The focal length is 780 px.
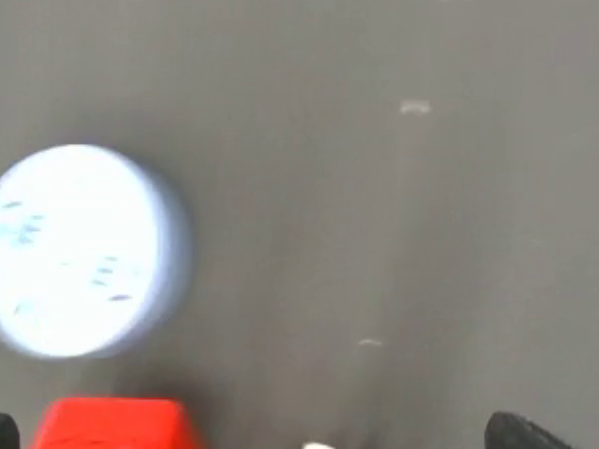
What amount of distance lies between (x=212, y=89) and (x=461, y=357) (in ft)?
0.577

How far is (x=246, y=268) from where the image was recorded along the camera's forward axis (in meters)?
0.368

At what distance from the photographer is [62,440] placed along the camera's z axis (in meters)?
0.312

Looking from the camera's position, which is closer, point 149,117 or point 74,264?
point 74,264

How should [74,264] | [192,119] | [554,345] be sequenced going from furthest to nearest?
[192,119] > [74,264] > [554,345]

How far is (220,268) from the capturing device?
37.1cm

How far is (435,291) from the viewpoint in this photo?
1.123 feet

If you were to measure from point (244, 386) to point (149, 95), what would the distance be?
0.154 m

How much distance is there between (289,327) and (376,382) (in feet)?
0.156

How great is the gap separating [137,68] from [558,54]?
20.2 centimetres

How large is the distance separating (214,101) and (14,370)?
172 mm

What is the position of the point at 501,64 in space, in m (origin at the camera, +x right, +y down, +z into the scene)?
(0.088, -0.069, 0.355)

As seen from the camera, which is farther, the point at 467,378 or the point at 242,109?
the point at 242,109

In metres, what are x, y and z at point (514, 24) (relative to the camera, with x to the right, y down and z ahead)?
(0.094, -0.087, 0.357)

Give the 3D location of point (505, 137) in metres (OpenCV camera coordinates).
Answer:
(0.089, -0.037, 0.348)

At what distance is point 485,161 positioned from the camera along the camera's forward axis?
34.8cm

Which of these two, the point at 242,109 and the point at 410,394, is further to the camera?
the point at 242,109

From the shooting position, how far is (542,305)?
0.329m

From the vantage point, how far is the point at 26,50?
0.425 m

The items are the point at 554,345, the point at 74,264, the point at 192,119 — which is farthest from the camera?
the point at 192,119

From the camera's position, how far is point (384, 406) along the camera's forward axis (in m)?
0.338

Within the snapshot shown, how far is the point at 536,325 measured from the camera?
328 mm

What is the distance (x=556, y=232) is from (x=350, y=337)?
9.9cm
